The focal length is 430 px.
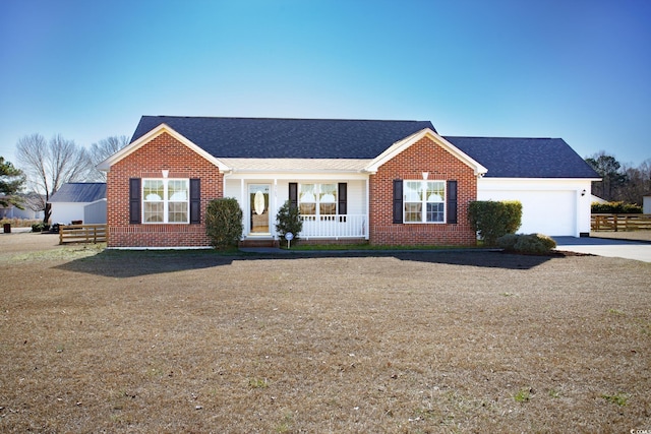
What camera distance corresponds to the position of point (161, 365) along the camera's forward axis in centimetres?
454

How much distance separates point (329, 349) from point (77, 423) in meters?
2.63

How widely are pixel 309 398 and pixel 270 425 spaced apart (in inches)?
21.1

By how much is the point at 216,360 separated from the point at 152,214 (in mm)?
13253

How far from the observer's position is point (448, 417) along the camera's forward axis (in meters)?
3.45

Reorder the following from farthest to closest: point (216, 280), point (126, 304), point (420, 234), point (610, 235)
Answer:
point (610, 235) → point (420, 234) → point (216, 280) → point (126, 304)

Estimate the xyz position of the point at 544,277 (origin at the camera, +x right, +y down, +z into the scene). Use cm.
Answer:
(526, 146, 1026)

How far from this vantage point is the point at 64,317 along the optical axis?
6535mm

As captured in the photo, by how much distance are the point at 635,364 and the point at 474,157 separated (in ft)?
68.8

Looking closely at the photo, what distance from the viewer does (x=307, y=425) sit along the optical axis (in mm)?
3311

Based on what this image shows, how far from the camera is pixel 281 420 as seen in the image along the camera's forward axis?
3387 millimetres

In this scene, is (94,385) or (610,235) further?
(610,235)

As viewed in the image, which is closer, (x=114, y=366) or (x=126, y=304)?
(x=114, y=366)

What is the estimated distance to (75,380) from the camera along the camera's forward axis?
13.6 ft

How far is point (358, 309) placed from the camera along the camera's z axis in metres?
7.04

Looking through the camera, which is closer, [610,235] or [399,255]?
[399,255]

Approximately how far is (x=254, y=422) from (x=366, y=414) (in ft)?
2.97

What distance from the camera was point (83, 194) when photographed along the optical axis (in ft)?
125

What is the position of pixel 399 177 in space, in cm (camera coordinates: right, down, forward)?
(300, -161, 1738)

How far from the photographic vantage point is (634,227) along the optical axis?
29141mm

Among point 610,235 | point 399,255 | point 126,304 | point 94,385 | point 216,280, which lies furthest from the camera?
point 610,235

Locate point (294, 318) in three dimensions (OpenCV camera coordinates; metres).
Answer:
(-0.47, 1.54, 6.46)

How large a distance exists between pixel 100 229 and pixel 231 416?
77.1 feet
